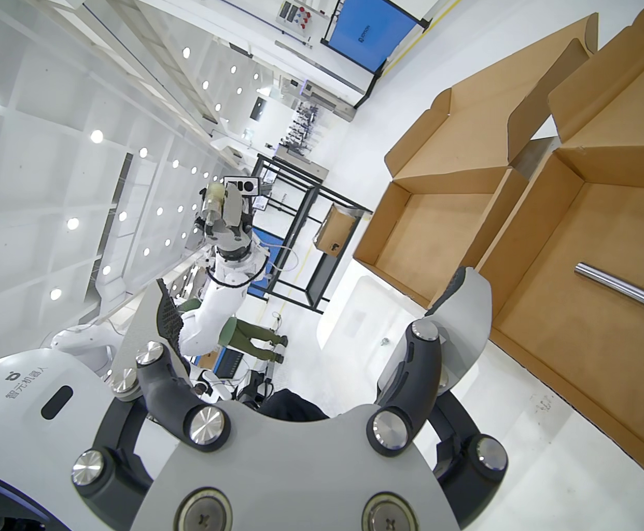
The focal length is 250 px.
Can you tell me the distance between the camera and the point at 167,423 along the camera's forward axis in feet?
0.200

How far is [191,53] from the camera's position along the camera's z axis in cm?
389.4

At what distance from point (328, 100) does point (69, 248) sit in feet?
15.407

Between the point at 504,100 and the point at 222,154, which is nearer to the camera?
the point at 504,100

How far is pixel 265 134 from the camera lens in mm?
5242

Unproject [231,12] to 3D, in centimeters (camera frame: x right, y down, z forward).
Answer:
(-122.4, -340.3, 294.7)

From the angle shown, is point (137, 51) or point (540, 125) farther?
point (137, 51)

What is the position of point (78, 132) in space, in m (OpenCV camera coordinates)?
(-3.170, -1.722, 2.808)

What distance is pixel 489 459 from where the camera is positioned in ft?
0.222

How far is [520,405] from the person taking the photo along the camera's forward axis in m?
0.265

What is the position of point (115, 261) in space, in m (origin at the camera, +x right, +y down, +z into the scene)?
(-3.787, -0.071, 4.219)

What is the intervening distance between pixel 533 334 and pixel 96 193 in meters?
4.978

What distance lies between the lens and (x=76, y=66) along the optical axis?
2.464 metres

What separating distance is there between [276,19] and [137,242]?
4.396m

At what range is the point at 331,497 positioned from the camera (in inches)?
1.95

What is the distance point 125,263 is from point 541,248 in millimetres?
5738

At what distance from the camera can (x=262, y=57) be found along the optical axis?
3577mm

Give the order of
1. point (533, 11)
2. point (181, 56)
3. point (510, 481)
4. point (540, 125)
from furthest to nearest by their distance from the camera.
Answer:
point (181, 56), point (533, 11), point (540, 125), point (510, 481)

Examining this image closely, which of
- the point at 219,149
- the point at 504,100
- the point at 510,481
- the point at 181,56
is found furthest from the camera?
the point at 219,149

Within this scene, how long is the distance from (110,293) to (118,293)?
16.0 centimetres

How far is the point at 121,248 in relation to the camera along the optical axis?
4249 millimetres

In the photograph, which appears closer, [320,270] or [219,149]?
[320,270]

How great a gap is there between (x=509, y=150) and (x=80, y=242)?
199.28 inches
